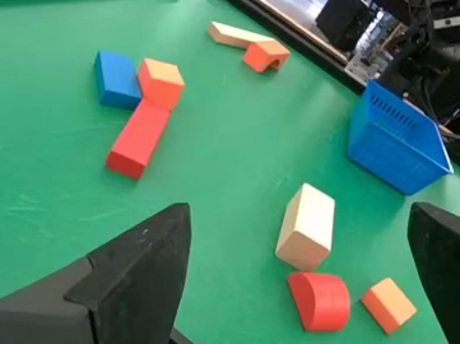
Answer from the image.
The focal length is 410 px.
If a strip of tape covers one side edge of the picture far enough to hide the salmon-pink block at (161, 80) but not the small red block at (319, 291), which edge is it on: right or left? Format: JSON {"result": "left"}
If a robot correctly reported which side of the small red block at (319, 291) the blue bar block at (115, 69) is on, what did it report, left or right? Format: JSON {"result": "left"}
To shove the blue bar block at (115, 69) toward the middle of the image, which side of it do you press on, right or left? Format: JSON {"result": "left"}
